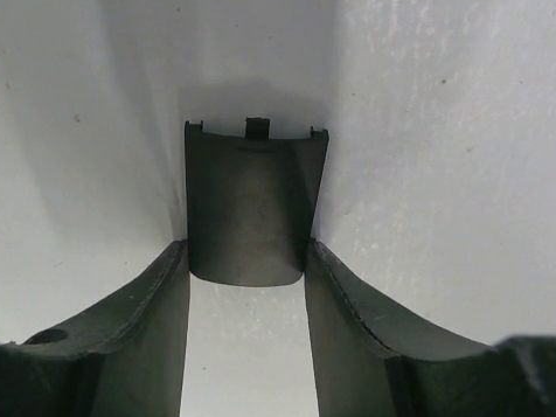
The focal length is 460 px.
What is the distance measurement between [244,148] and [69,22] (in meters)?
0.05

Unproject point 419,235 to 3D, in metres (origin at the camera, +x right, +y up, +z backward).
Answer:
(0.046, -0.009, -0.151)

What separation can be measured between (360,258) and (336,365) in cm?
7.1

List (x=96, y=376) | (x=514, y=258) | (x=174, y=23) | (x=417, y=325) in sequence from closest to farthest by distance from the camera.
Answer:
1. (x=96, y=376)
2. (x=417, y=325)
3. (x=174, y=23)
4. (x=514, y=258)

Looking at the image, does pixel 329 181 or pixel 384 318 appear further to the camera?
pixel 329 181

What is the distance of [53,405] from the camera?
0.161ft

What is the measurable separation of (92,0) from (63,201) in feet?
0.21

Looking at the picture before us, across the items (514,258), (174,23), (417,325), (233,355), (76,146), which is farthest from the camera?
(233,355)

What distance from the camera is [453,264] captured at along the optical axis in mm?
159

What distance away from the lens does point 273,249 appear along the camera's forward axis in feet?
0.46

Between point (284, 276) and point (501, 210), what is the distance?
70 mm

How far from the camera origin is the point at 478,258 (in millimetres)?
157

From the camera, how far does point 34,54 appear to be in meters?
0.11

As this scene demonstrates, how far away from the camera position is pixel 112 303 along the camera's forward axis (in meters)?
0.09

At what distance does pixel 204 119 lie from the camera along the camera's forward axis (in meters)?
0.12

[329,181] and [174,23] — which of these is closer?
[174,23]

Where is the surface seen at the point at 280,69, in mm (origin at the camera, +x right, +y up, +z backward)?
(1, 35, -116)

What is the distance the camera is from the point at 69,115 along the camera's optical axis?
0.401 feet

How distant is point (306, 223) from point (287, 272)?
0.75 inches

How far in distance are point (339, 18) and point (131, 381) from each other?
0.294 ft

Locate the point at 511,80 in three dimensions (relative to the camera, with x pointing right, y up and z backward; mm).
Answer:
(59, 33, -118)

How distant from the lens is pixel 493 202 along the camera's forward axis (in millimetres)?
143

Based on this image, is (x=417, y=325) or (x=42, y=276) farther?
(x=42, y=276)
